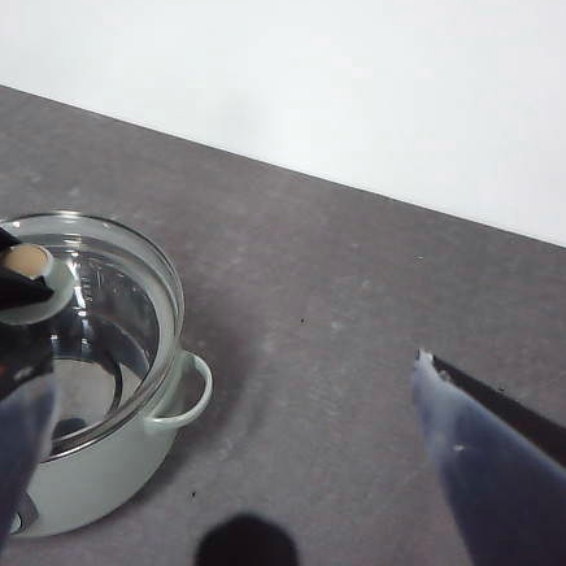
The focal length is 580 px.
Along where the gripper points, the separation between its tips and the handle at (156,423) is 25 centimeters.
To center on the handle at (156,423), the arm must translate left.
In the wrist view, the vertical jog that puts the tool tip in line with the handle at (156,423) is 21 centimeters down.
